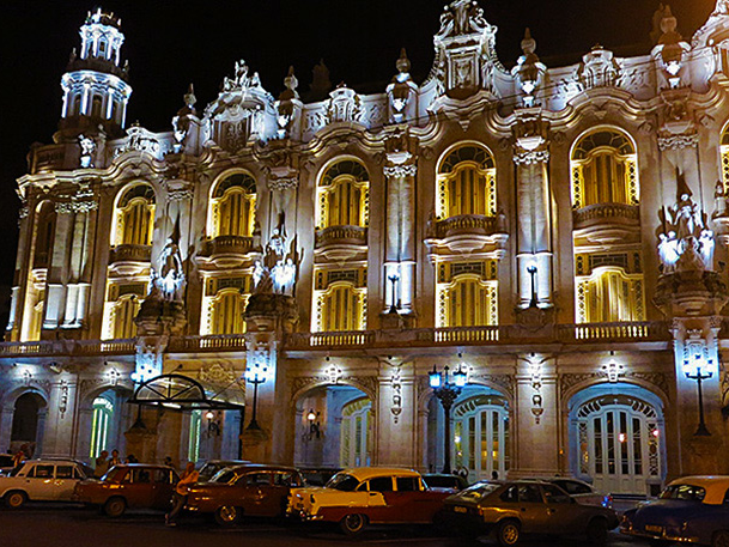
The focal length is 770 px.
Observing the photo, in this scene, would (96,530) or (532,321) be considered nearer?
(96,530)

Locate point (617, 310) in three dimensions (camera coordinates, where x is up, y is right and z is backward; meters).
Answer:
(-1.40, 9.56, -28.95)

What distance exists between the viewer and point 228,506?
743 inches

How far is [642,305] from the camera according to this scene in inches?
1125

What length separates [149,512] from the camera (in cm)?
2221

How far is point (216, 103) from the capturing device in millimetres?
37270

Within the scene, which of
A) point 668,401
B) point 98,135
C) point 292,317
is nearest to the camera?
point 668,401

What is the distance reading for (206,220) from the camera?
1415 inches

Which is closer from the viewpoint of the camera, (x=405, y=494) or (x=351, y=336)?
(x=405, y=494)

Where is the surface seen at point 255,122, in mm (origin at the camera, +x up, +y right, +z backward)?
(7042, -5080, -36183)

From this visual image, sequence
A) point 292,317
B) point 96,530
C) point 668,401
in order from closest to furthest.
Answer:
point 96,530 → point 668,401 → point 292,317

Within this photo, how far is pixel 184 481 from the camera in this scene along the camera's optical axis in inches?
770

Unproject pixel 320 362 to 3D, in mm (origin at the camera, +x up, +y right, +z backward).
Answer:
(-3613, -1803, -31545)

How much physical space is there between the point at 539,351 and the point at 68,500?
16416 millimetres

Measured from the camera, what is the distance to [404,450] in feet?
96.9

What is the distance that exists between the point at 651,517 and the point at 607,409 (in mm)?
14323

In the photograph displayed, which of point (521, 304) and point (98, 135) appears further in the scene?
point (98, 135)

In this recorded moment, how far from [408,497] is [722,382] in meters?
13.8

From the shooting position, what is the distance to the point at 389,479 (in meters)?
18.2

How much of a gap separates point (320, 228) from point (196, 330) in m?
7.26

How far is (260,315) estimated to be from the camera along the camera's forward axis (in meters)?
31.4

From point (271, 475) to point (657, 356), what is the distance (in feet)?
48.8

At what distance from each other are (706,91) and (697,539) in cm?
2002
